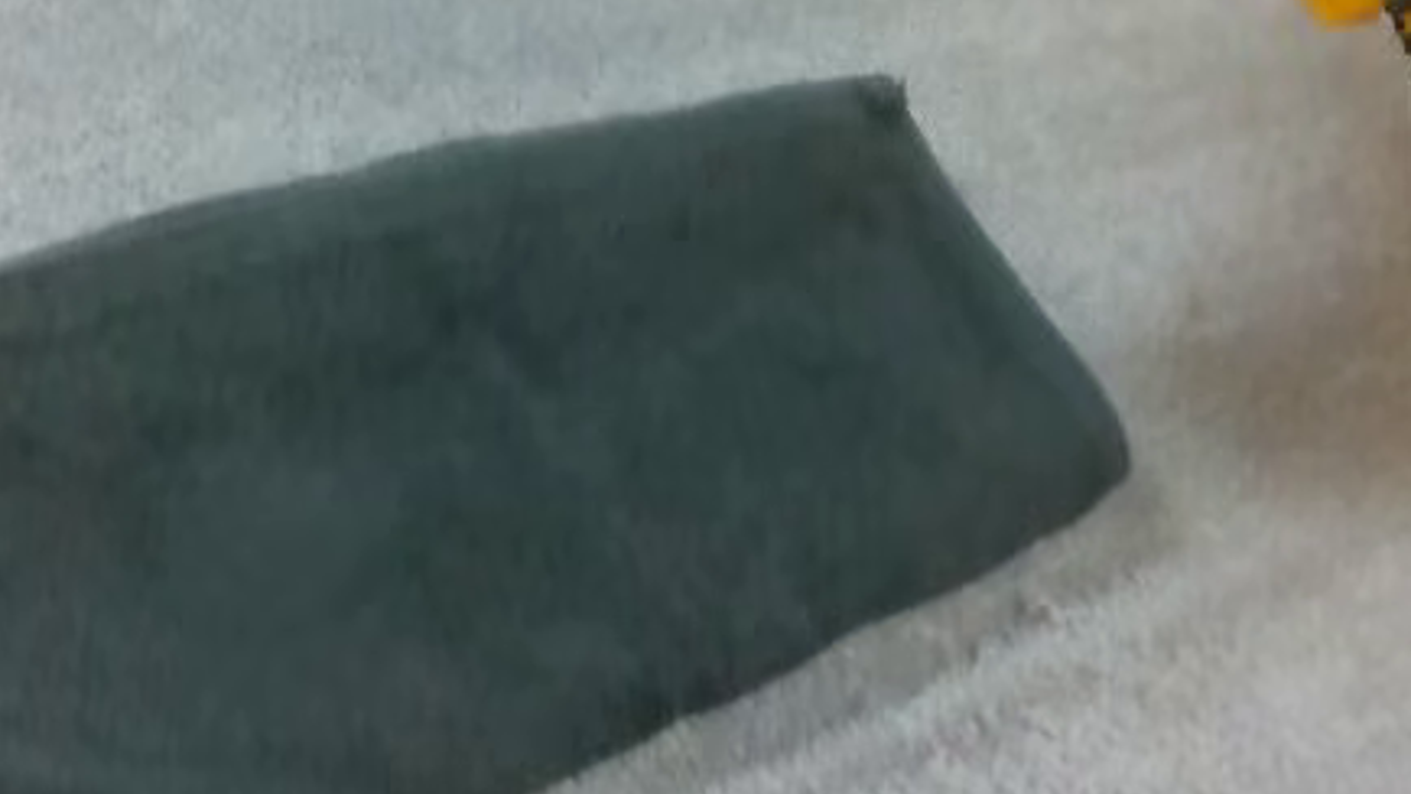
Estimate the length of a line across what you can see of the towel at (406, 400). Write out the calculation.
Actual size ≈ 12.0 cm
Edges: (325, 180), (546, 781)
Size in the image = √((546 - 325)² + (781 - 180)²) = 640 px
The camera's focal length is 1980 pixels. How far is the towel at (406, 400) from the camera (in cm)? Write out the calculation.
Depth = focal length × actual size / size in the image = 1980 × 12.0 / 640 = 37.1 cm
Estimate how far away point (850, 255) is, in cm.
43.7
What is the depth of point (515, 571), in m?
0.362
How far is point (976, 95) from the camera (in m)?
0.490
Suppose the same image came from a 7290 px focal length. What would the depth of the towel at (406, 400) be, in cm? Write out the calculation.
Depth = focal length × actual size / size in the image = 7290 × 12.0 / 640 = 136.7 cm
